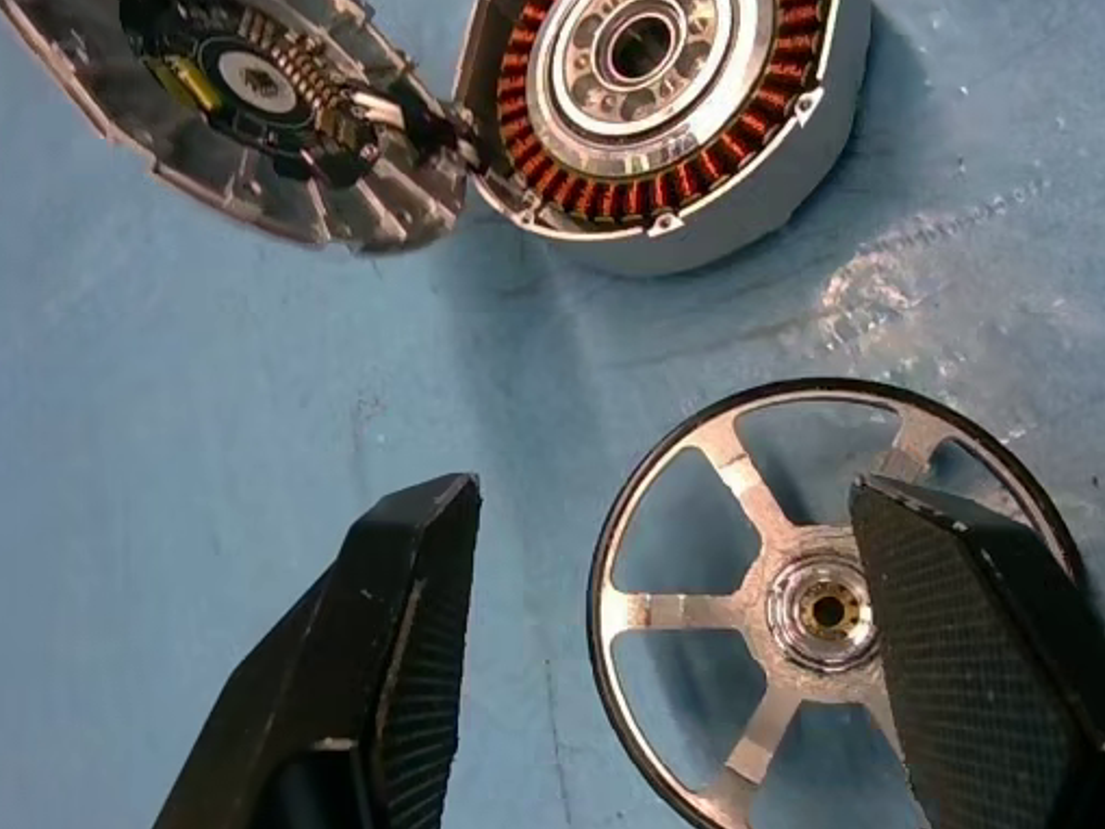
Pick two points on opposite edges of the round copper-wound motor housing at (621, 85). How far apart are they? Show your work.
Physical span ~ 9.2 cm
Edge pixels: (456, 85), (858, 85)
Span in the image = 858 - 456 = 402 px
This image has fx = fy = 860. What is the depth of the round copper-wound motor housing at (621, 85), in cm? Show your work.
Depth = focal length * physical span / span in the image = 860 * 9.2 / 402 = 19.7 cm
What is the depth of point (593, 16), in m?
0.19
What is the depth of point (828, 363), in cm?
17.7
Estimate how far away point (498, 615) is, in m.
0.20
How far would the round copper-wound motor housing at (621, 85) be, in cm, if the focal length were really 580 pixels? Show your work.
Depth = focal length * physical span / span in the image = 580 * 9.2 / 402 = 13.3 cm
